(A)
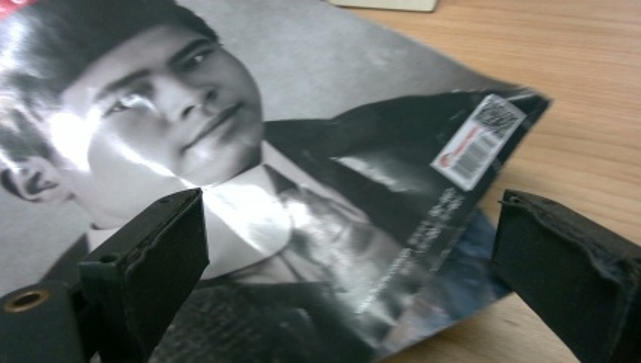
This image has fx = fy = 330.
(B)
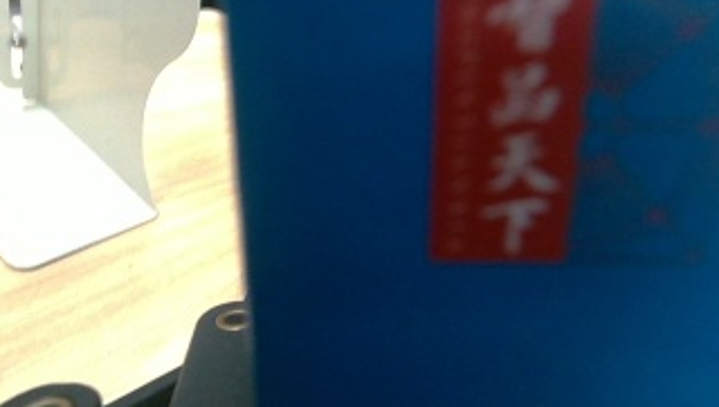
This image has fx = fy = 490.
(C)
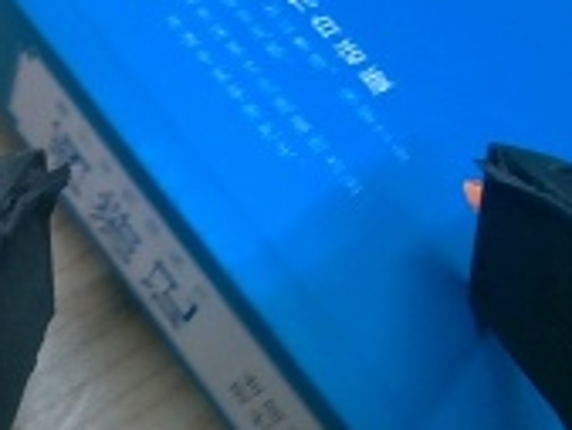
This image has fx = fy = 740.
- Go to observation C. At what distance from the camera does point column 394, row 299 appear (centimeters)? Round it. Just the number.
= 10
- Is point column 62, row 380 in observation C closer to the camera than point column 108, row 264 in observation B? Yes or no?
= Yes.
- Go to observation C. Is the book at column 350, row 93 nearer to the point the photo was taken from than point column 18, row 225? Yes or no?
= No.
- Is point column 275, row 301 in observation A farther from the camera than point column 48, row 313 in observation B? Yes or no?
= No.
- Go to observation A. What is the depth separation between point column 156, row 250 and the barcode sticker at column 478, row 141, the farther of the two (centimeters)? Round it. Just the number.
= 4
